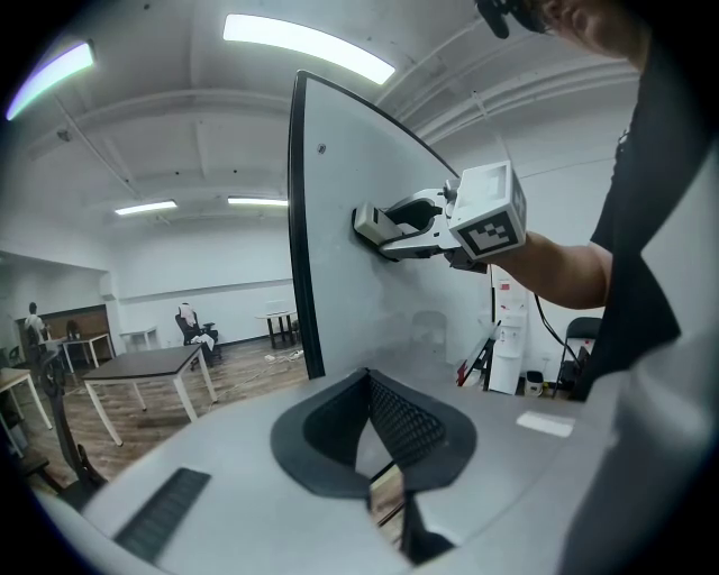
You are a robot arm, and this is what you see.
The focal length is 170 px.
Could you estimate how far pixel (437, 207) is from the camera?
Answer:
The depth is 0.22 metres.
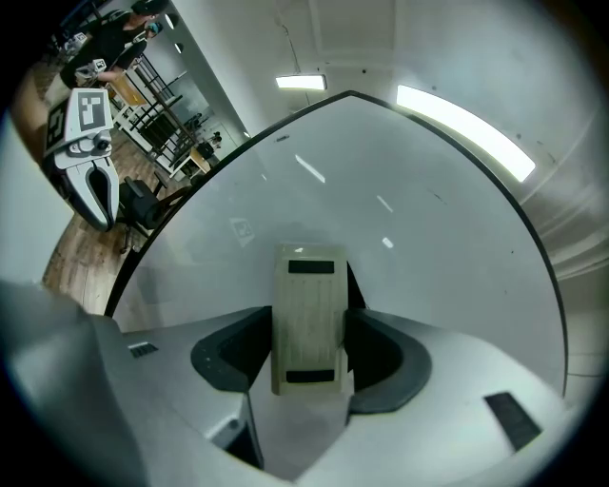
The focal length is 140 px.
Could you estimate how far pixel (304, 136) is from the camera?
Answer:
The depth is 0.20 metres.
